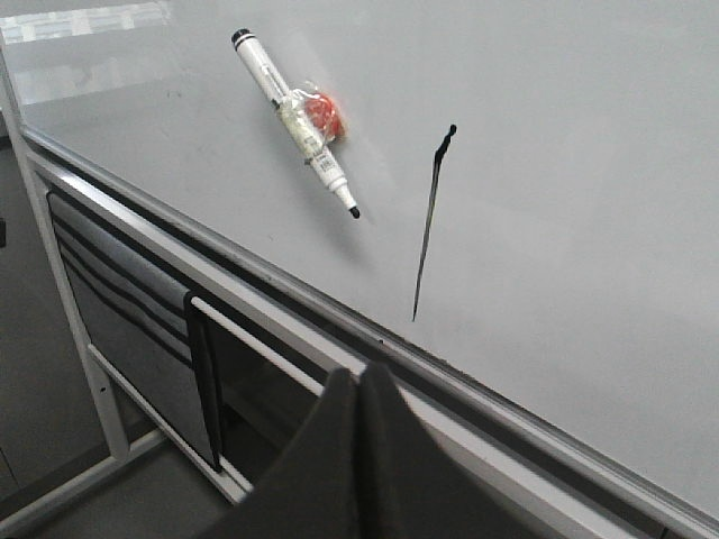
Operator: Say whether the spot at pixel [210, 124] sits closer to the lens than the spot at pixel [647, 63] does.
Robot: No.
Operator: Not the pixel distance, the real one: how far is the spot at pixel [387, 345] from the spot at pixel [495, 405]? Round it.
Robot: 9 cm.
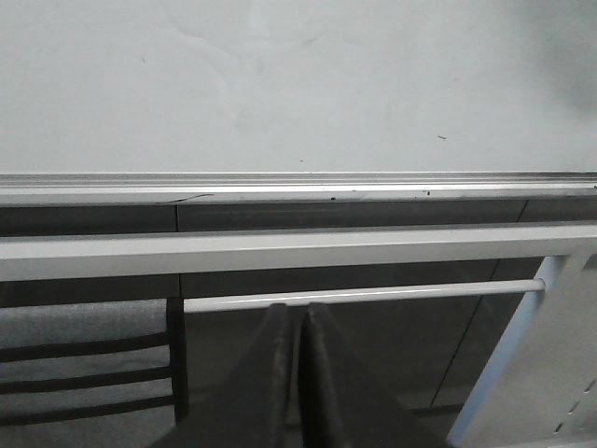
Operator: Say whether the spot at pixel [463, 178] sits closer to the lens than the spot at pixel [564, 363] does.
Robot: Yes.
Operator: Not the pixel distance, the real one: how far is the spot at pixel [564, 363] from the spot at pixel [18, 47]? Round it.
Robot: 54 cm.
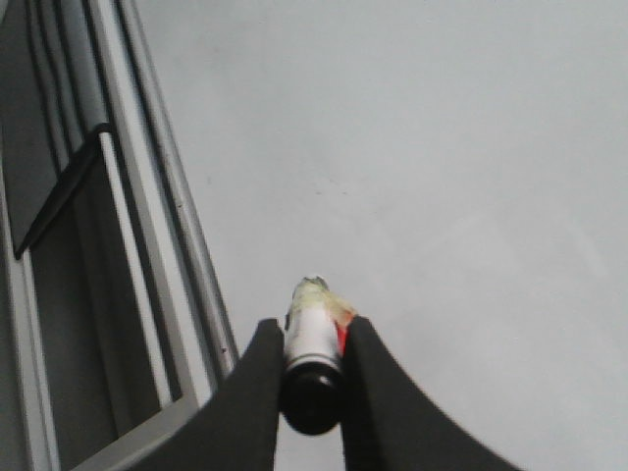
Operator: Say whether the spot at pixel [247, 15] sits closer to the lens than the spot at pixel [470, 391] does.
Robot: No.
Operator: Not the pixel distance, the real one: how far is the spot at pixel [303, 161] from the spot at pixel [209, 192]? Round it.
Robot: 10 cm.
